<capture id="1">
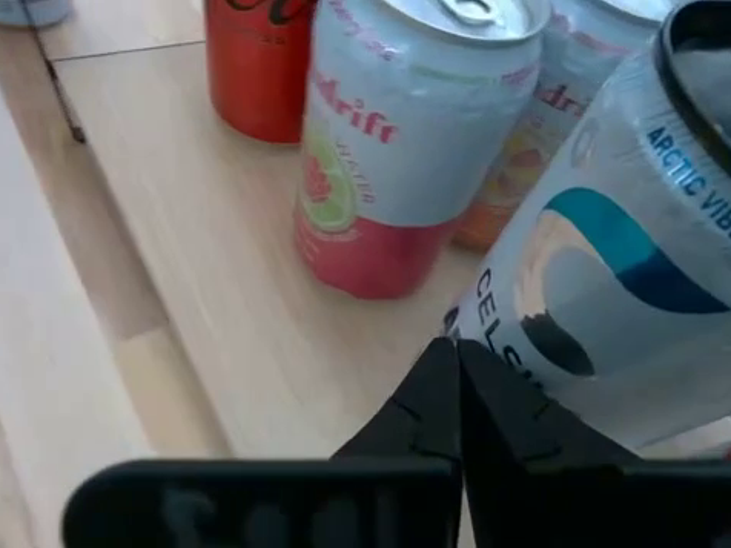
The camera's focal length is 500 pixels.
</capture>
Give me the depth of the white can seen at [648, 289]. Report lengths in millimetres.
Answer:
72
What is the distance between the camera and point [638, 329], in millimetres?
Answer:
77
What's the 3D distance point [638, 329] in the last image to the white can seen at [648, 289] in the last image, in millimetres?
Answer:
9
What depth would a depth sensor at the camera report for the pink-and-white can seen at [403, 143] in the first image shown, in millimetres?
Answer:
131
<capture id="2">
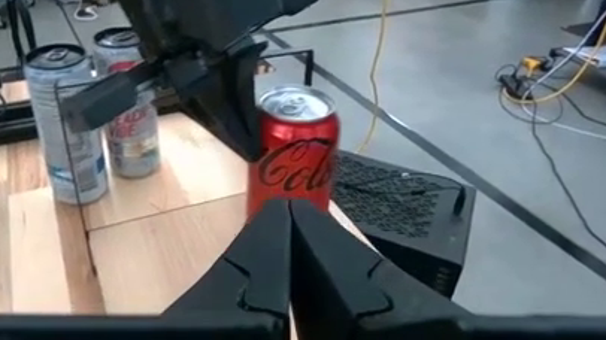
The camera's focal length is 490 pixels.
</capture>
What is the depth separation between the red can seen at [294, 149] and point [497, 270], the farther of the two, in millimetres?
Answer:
1346
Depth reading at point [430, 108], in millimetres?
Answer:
2571
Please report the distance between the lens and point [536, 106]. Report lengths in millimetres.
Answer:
2673
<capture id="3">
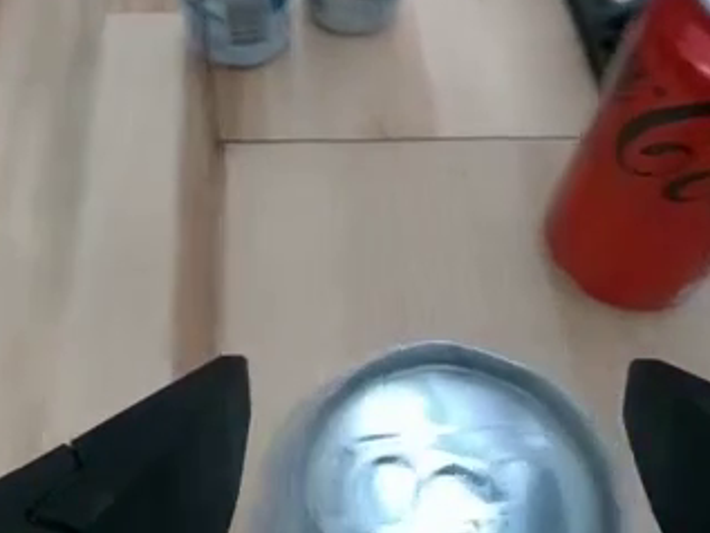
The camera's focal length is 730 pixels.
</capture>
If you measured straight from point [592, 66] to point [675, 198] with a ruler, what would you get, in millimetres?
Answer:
218
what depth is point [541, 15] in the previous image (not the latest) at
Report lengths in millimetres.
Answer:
3981
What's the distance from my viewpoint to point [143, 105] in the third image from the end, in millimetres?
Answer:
242
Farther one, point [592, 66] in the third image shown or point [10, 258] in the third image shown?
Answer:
point [592, 66] in the third image shown
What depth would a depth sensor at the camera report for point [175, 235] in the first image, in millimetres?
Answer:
209
